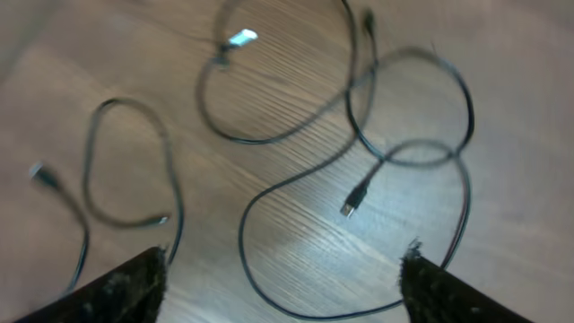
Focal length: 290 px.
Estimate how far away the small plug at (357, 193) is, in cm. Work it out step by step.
Physical size ~ 5.1 cm
Edges: (343, 215), (366, 181)
Size in pixels = sqrt((366 - 343)**2 + (215 - 181)**2) = 41 px
Depth = focal length * physical size / size in pixels = 290 * 5.1 / 41 = 36.1 cm
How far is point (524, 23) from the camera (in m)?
0.378
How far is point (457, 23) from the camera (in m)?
0.380
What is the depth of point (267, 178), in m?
0.362
